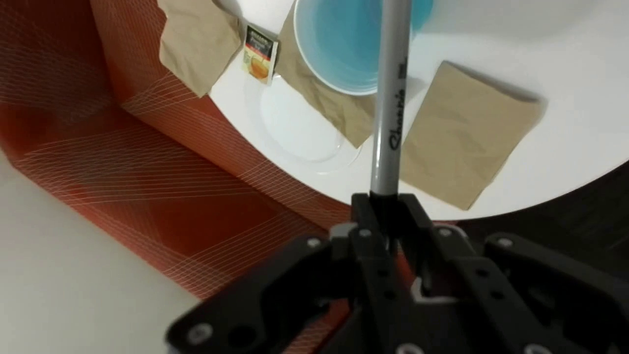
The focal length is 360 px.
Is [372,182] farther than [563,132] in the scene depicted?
No

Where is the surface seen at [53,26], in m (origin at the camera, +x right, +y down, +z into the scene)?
(-0.736, -0.424, 1.006)

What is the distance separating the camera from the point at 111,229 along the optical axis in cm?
110.1

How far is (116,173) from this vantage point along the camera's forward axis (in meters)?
1.168

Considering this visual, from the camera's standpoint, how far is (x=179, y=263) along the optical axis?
1.024 m

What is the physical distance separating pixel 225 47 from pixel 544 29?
1.181 ft

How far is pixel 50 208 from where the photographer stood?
1.241 meters

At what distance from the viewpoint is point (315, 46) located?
0.999 feet

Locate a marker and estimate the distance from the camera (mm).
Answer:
(391, 103), 149 mm

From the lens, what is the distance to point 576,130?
1.097 ft

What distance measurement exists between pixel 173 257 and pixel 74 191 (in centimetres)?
41.8

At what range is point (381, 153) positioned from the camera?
15.4 cm

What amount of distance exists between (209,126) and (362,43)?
84.2cm

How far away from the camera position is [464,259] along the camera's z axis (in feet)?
0.340

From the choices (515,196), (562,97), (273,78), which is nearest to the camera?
(562,97)

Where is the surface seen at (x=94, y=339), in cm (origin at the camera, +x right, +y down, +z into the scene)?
(-64.1, 46.1, 103.6)

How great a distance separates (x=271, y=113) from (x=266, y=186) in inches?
25.31

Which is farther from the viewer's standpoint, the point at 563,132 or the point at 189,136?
the point at 189,136
